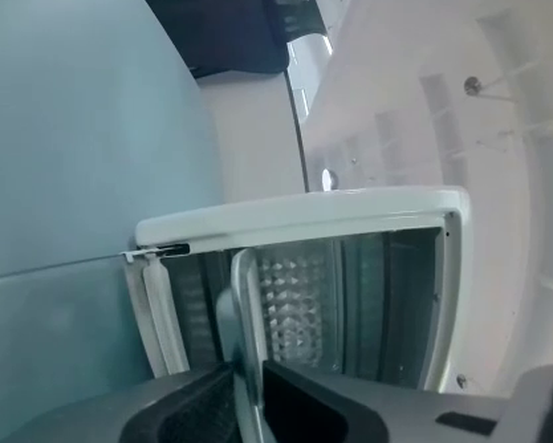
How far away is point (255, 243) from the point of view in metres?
0.132

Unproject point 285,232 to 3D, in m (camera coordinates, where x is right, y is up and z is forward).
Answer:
(0.006, -0.007, 0.125)

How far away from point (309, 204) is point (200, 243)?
0.249 feet

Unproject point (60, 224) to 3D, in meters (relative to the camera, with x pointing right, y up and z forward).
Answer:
(-0.122, 0.005, 0.077)

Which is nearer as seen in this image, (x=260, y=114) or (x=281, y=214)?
(x=281, y=214)

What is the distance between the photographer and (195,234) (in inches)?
5.00

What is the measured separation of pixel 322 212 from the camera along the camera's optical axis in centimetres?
12.4

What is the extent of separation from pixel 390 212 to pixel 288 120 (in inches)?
21.18

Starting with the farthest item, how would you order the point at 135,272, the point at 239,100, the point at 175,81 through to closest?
the point at 239,100 → the point at 175,81 → the point at 135,272

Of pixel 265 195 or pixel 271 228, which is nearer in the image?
pixel 271 228

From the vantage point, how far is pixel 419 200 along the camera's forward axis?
0.127m

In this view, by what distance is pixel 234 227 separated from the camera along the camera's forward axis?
12.2 cm

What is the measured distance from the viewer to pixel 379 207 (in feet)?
0.414

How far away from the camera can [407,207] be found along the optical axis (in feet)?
0.417

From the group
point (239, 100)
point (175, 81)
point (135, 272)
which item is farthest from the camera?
point (239, 100)

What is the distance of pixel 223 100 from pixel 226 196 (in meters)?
0.299

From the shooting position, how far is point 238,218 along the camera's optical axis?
0.123 m

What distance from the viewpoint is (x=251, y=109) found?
0.572 m

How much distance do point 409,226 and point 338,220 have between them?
0.053 metres

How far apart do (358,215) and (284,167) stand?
0.479 metres

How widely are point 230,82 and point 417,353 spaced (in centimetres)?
73.7

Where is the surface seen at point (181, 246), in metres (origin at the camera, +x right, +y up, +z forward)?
(-0.067, -0.016, 0.130)

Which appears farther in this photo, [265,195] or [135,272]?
[265,195]
